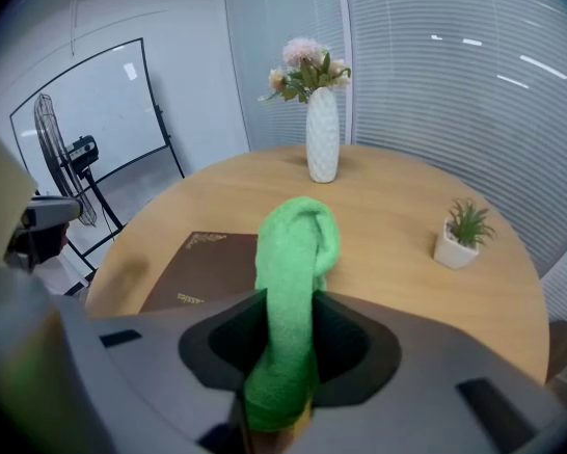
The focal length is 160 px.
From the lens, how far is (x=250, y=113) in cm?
112.0

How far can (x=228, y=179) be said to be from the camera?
0.443 m

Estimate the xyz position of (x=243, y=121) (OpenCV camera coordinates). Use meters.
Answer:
(-0.393, -0.992, 1.276)

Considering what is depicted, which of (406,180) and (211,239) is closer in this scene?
(211,239)

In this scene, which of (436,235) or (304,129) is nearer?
(436,235)

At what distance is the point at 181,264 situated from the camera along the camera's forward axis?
162 millimetres

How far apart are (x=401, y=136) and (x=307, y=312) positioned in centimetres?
69.5

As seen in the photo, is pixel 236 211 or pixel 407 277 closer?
pixel 407 277

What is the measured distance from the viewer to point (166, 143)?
0.965 m

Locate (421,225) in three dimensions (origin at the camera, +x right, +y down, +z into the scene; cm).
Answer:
(23.0, 0.3, 20.9)

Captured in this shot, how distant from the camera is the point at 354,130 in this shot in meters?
0.590

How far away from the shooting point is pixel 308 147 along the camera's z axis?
31.1 centimetres

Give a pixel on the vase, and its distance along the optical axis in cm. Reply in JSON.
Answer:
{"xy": [323, 136], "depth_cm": 27.6}

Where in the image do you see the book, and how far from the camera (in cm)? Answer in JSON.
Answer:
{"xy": [205, 269], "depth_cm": 15.5}

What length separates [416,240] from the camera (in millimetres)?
191

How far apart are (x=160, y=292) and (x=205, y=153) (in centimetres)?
153.6

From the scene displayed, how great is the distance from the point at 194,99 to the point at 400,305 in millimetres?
1719

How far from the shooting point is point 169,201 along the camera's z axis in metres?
0.399

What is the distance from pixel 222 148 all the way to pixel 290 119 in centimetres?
82.9

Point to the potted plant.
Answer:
[461,234]
